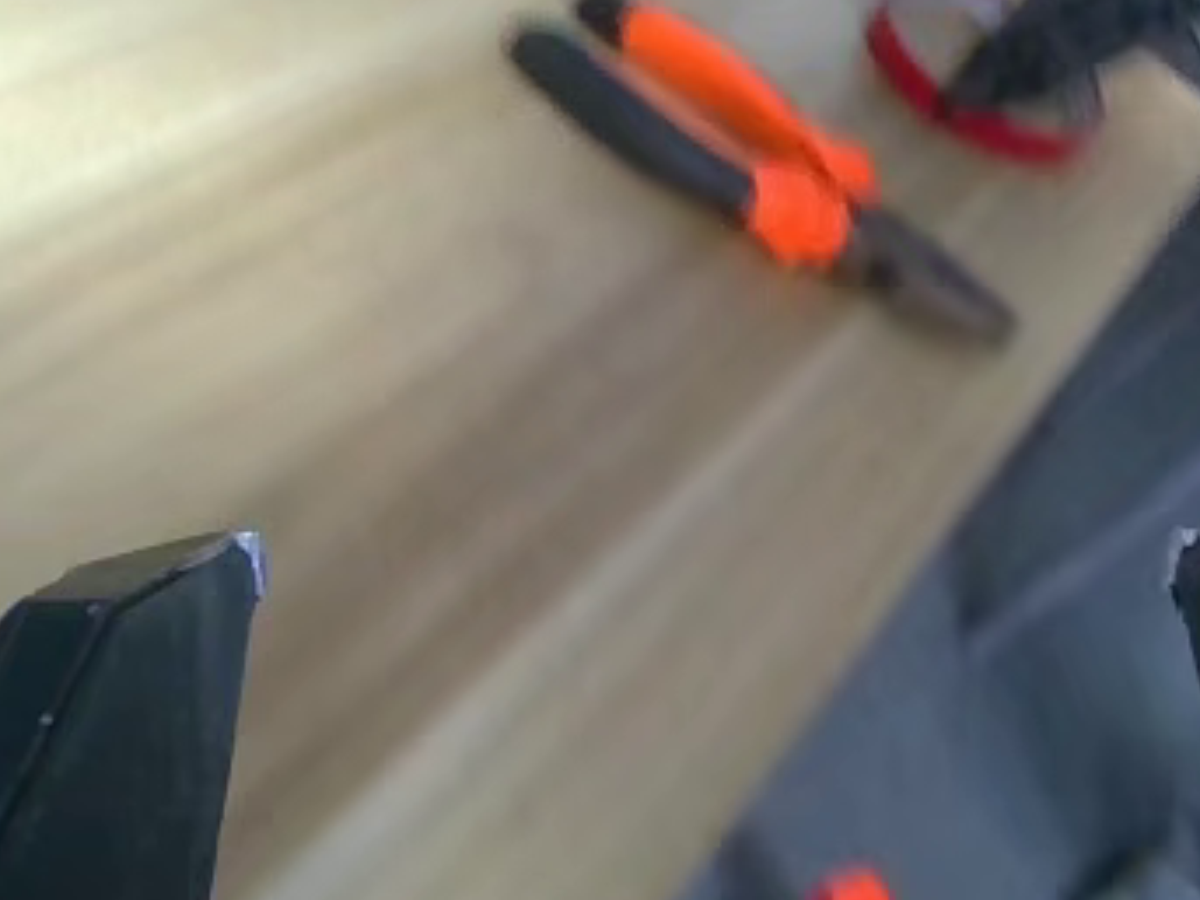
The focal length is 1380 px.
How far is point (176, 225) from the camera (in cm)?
30.2
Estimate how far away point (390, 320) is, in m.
0.31
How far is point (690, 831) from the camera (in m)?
0.26
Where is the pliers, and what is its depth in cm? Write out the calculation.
Location: (659, 89)
Edge pixels: (588, 38), (1001, 339)
Span in pixels = √((1001 − 588)² + (339 − 38)²) = 511 px
Real span ≈ 14.8 cm
Distance from the camera = focal length × real span / span in pixels = 1380 × 14.8 / 511 = 40.0 cm
